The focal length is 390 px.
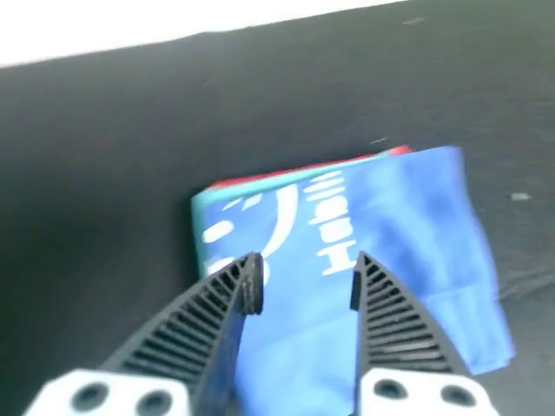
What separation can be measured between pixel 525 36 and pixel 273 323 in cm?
36.2

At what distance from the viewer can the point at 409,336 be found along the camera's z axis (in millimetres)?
92

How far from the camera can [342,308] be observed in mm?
259

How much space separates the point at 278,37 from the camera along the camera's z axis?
0.386 metres

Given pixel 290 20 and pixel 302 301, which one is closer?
pixel 302 301

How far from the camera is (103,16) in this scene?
1.208 feet

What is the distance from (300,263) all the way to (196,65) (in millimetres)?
226

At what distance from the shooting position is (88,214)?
33.5 cm

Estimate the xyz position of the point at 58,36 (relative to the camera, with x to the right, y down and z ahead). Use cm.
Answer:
(-20.2, -15.6, 37.2)

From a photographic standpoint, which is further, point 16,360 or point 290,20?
point 290,20

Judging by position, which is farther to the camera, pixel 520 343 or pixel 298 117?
pixel 298 117

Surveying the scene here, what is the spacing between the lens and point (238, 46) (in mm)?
384

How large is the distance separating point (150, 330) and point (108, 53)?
0.362 m

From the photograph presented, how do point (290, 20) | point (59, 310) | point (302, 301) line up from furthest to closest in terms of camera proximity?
1. point (290, 20)
2. point (59, 310)
3. point (302, 301)

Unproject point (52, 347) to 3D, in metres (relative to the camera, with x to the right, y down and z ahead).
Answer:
(-0.169, 0.112, 0.303)

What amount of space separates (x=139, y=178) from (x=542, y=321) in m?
0.344

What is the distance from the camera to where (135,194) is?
340 millimetres

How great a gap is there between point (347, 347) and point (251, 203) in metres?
0.114

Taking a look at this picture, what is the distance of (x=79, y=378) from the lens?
7.6cm

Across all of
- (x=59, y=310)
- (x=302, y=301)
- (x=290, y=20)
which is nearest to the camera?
(x=302, y=301)

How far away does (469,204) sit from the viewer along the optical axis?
0.330 m

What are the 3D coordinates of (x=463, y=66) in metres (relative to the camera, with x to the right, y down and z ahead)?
(0.178, -0.127, 0.370)

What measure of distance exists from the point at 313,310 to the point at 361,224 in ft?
0.229
